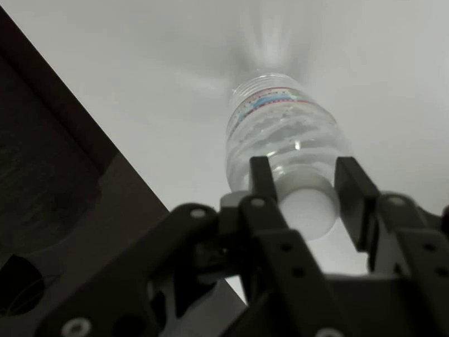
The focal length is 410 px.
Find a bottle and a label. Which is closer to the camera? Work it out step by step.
Bottle: at (283, 128), depth ~ 19.2 cm
Label: at (278, 94), depth ~ 22.0 cm
Compare the depths: 19.2 < 22.0
Closer to the camera: bottle
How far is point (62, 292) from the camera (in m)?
1.507
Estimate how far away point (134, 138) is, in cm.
36.7
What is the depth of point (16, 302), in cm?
138.8
